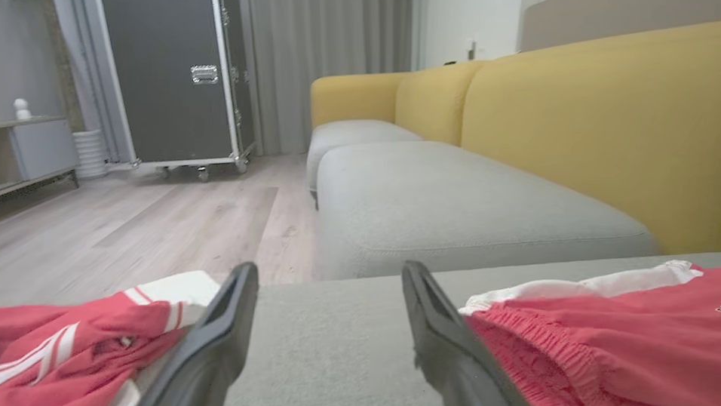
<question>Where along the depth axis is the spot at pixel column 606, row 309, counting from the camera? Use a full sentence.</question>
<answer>In camera coordinates, the spot at pixel column 606, row 309 has a depth of 24cm.</answer>
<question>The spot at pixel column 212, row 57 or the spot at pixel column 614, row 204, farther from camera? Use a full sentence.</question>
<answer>Between the spot at pixel column 212, row 57 and the spot at pixel column 614, row 204, the greater distance from the camera belongs to the spot at pixel column 212, row 57.</answer>
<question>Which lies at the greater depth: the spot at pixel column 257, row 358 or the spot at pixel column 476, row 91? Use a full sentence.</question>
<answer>Of the pair the spot at pixel column 257, row 358 and the spot at pixel column 476, row 91, the one farther out is the spot at pixel column 476, row 91.</answer>
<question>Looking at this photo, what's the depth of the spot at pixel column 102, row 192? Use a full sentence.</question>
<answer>The scene depth at the spot at pixel column 102, row 192 is 232cm.</answer>
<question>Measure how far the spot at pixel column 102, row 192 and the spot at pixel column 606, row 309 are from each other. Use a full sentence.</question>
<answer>The 3D distance between the spot at pixel column 102, row 192 and the spot at pixel column 606, row 309 comes to 280cm.</answer>
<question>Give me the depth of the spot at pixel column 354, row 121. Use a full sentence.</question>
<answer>Judging by eye, the spot at pixel column 354, row 121 is 264cm from the camera.</answer>
